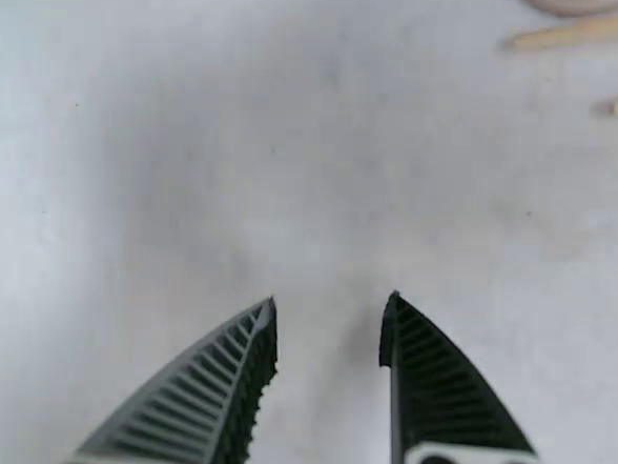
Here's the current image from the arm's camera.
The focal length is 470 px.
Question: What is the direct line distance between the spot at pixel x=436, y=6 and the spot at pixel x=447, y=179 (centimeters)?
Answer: ~6.2 cm.

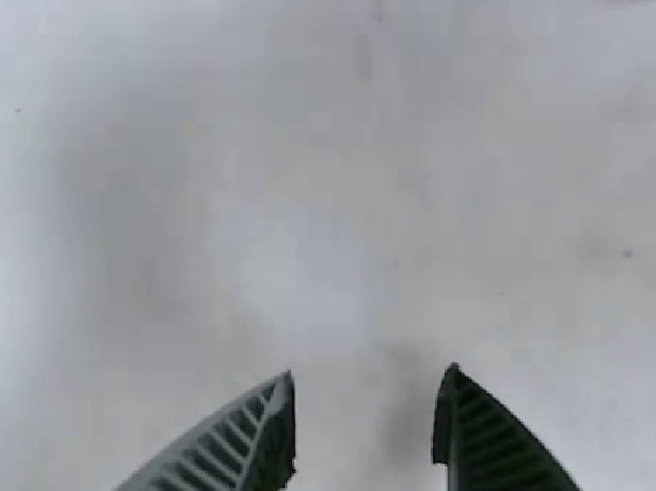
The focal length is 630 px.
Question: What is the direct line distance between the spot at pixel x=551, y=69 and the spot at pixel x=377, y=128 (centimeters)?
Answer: ~5.0 cm.

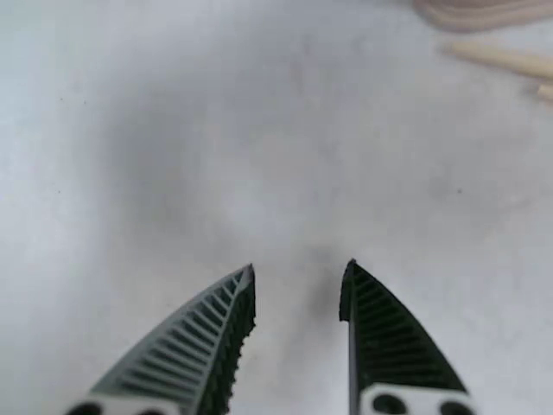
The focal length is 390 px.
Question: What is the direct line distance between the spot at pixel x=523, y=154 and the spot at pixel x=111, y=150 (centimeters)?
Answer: ~18.6 cm.

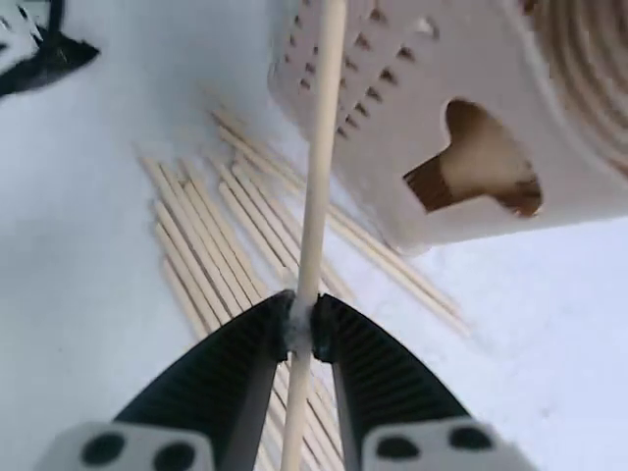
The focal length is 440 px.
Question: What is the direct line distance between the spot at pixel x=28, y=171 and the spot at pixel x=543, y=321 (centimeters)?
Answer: ~32.8 cm.

